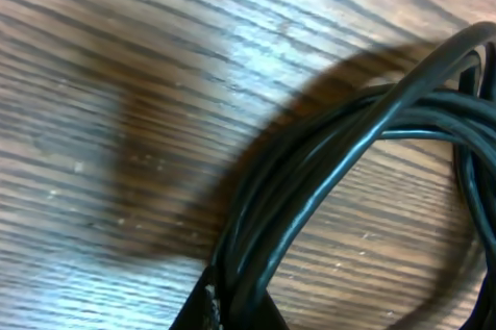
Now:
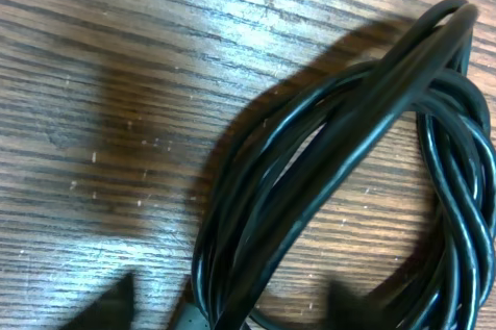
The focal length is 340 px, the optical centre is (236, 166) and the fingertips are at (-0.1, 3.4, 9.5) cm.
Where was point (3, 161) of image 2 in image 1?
out of view
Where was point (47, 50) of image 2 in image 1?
[45, 51]
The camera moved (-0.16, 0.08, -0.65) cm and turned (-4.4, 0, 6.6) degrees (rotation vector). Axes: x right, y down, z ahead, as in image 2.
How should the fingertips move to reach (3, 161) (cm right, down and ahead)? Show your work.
Match in image 1: out of view, so can't triangulate
Depth ≈ 9.7 cm
Right of the camera = (x - centre x) * depth / focal length = (3 - 236) * 9.7 / 340 = -6.6 cm
Down from the camera = (y - centre y) * depth / focal length = (161 - 166) * 9.7 / 340 = -0.1 cm
Offset = (right, down, depth) - fingertips = (-6.6, -0.1, 9.7) - (-0.1, 3.4, 9.5) = (-6.5, -3.5, 0.2) cm
If I closed now, would that point be between the fingertips? no
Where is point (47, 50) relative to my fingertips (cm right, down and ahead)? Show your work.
Match in image 1: (45, 51)
Lens distortion: small
Corrected for the turn = (45, 51) rotated by (4.4, 0, -6.6) degrees = (26, 45)
Disparity in x = 26 - 47 = -21 px
Pixels from centre = 26 - 236 = -210 px
Depth = (focal length * move right - pixels from centre * move ahead) / disparity = (340 * (-0.16) - (-210) * (-0.65)) / (-21) = (-54.4 - 136.5) / (-21) = -190.9 / (-21) = 9.1 cm
Right of the camera = (x - centre x) * depth / focal length = (47 - 236) * 9.1 / 340 = -5.1 cm
Down from the camera = (y - centre y) * depth / focal length = (50 - 166) * 9.1 / 340 = -3.1 cm
Offset = (right, down, depth) - fingertips = (-5.1, -3.1, 9.1) - (-0.1, 3.4, 9.5) = (-5.0, -6.5, -0.4) cm
If I closed now, would that point be between the fingertips? no
